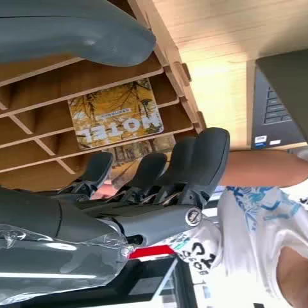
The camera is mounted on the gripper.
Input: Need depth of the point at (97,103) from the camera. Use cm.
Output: 21.3 cm
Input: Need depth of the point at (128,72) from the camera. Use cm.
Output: 19.4 cm
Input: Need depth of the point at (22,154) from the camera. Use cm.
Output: 26.1 cm
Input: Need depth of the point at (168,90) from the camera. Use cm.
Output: 20.9 cm
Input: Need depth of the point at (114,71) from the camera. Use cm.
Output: 19.9 cm
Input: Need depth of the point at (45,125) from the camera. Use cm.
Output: 23.1 cm
